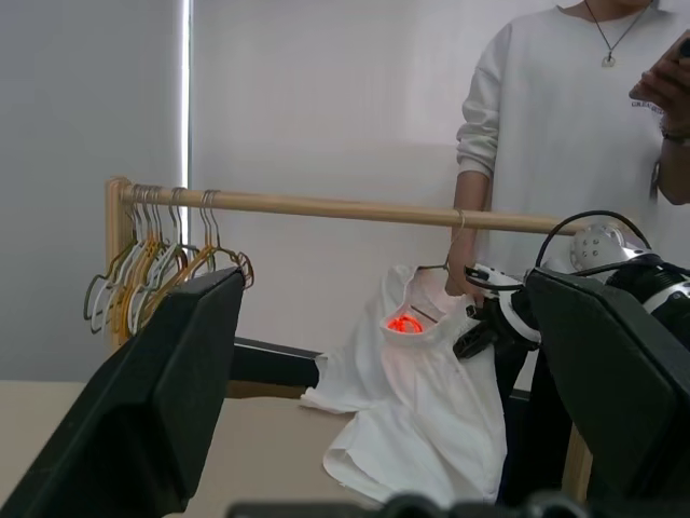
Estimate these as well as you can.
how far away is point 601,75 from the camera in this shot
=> I'd estimate 76.3 centimetres.
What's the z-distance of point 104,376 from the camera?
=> Close to 6.4 centimetres.
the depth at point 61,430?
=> Maybe 5.7 centimetres.
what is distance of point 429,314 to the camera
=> I'd say 66.0 centimetres.
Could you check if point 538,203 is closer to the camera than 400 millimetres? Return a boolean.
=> false
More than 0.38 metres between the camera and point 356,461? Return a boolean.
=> true
